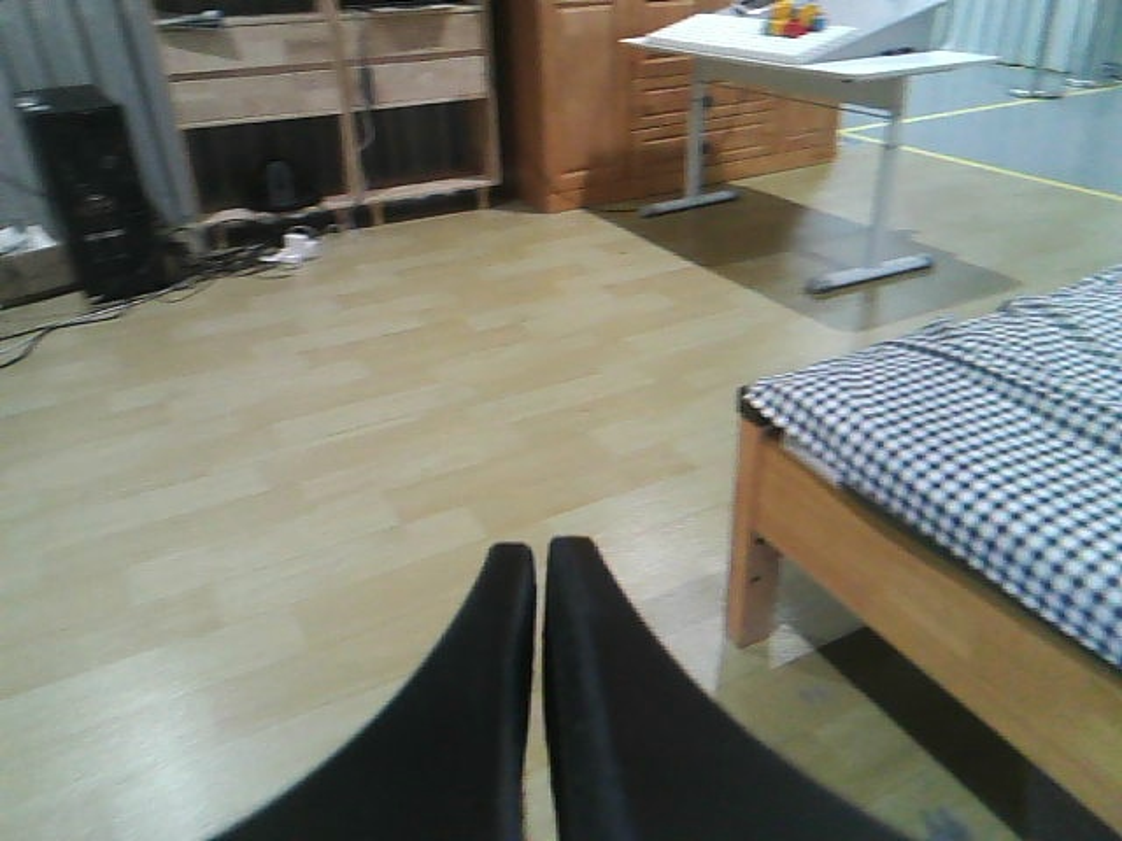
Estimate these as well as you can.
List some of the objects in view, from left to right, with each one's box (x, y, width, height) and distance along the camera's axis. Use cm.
- black speaker: [16, 86, 152, 215], 257.8 cm
- wooden shelf: [158, 0, 342, 224], 327.3 cm
- white power strip: [259, 231, 62, 35], 311.5 cm
- brown wooden cabinet: [500, 0, 336, 210], 347.9 cm
- wooden bed frame: [728, 417, 394, 415], 86.7 cm
- checkered blanket: [745, 266, 377, 402], 97.8 cm

